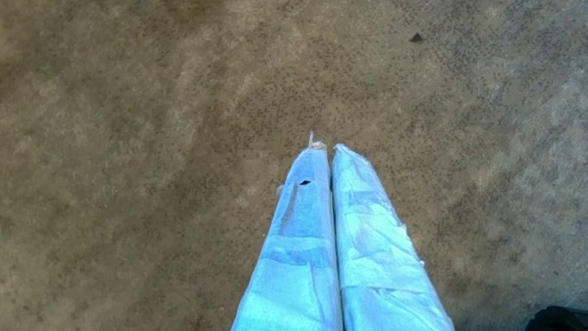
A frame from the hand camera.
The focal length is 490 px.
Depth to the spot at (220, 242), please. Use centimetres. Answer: about 56.8 centimetres
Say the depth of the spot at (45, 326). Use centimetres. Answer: about 56.0 centimetres
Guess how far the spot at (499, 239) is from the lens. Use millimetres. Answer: about 584 millimetres
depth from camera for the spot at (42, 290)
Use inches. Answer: about 22.0 inches
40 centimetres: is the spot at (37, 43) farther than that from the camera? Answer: yes
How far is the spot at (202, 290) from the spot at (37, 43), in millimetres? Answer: about 342 millimetres
